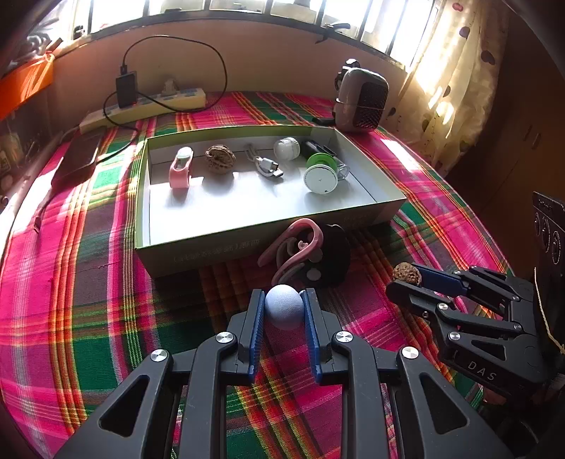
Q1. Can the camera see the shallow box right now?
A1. Yes.

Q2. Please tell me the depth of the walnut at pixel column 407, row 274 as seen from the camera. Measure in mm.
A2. Depth: 144 millimetres.

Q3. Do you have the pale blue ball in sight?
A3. Yes.

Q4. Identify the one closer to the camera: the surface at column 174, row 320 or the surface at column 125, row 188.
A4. It's the surface at column 174, row 320.

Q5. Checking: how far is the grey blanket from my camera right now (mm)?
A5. I don't see a grey blanket.

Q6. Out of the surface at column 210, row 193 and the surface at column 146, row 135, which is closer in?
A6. The surface at column 210, row 193, I think.

